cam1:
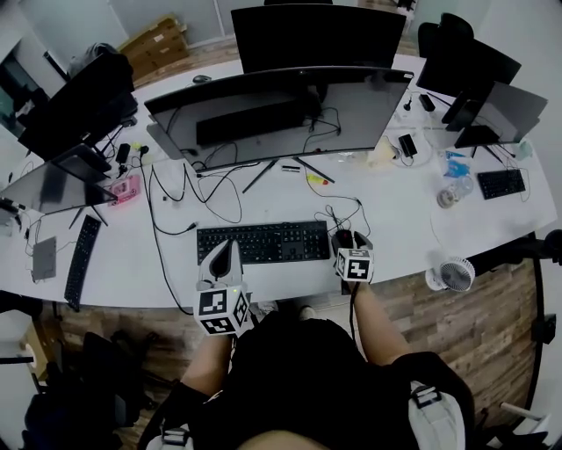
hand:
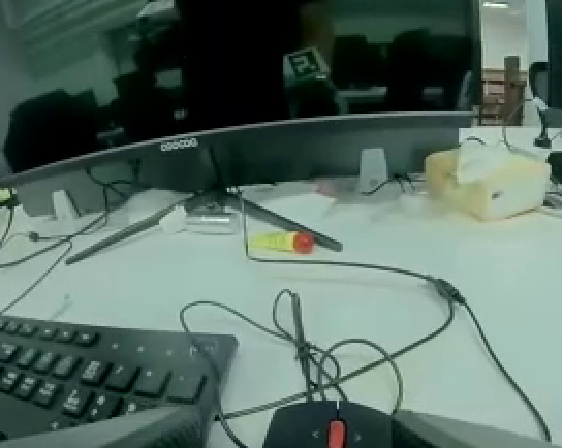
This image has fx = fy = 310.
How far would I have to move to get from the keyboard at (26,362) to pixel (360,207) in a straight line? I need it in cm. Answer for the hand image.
34.6 cm.
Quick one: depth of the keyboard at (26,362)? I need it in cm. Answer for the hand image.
14.9 cm.
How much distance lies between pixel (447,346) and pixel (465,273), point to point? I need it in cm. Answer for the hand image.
8.4 cm.
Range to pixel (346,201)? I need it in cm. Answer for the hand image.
38.7 cm.
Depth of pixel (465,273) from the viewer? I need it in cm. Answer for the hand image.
22.5 cm.
